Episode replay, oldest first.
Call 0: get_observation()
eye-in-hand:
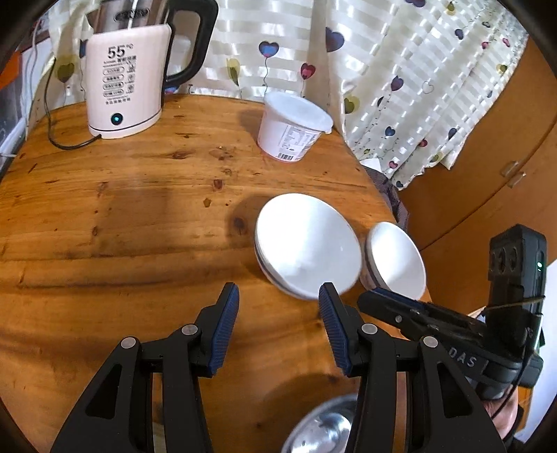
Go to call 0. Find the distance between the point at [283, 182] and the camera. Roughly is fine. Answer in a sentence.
The point at [283, 182] lies at roughly 0.32m from the camera.
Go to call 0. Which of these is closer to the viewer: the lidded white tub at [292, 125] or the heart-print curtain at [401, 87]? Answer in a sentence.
Of the lidded white tub at [292, 125] and the heart-print curtain at [401, 87], the lower depth value goes to the lidded white tub.
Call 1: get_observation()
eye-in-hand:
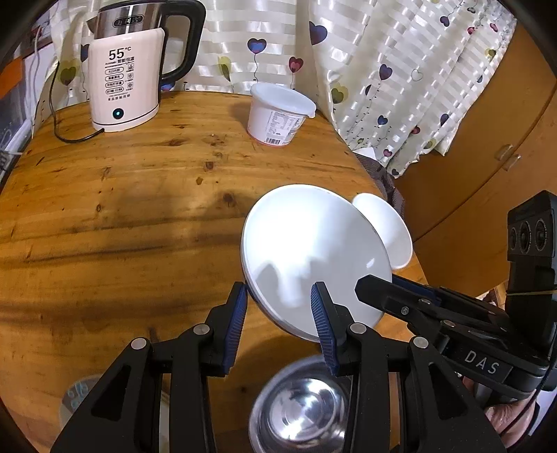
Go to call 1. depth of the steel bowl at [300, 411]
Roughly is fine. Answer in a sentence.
The steel bowl at [300, 411] sits 0.16m from the camera.
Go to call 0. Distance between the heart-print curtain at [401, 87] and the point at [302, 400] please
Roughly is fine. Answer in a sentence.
The vector from the heart-print curtain at [401, 87] to the point at [302, 400] has a length of 0.87m.
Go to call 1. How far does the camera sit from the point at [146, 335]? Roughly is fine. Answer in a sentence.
As far as I can tell, the point at [146, 335] is 0.16m from the camera.
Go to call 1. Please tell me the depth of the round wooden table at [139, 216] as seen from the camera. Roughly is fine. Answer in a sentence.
The round wooden table at [139, 216] is at a depth of 0.21m.
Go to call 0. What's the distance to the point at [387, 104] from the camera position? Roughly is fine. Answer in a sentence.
The distance from the camera to the point at [387, 104] is 0.60m.
